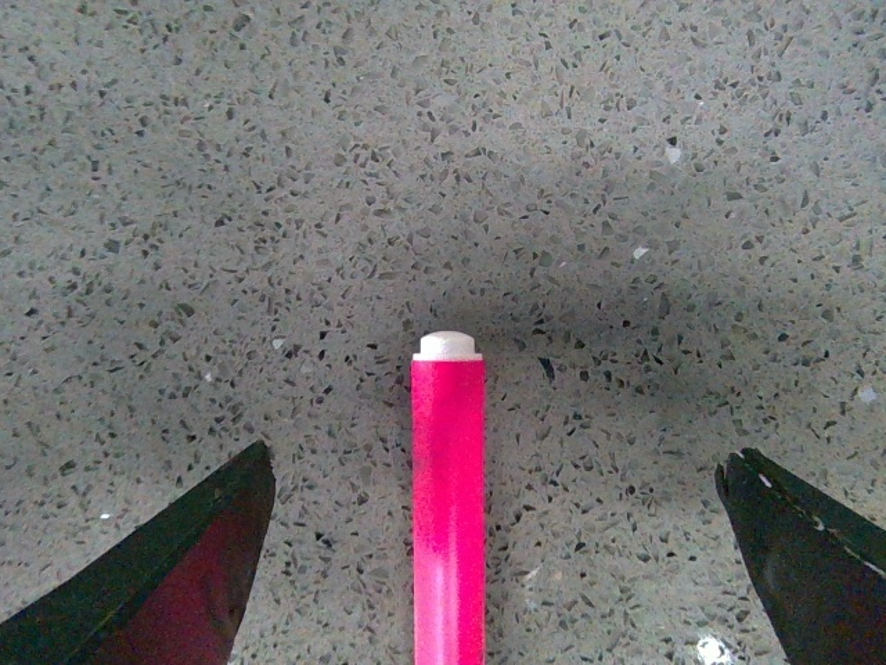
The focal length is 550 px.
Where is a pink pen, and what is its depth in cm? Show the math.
Pixel: (447, 367)
Edge pixels: (413, 498), (483, 498)
Apparent size = 483 - 413 = 70 px
Real size ≈ 1.5 cm
Depth = focal length · real size / apparent size = 550 · 1.5 / 70 = 11.8 cm
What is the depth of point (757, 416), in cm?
12.1
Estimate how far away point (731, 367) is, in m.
0.12
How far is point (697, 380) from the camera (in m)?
0.12
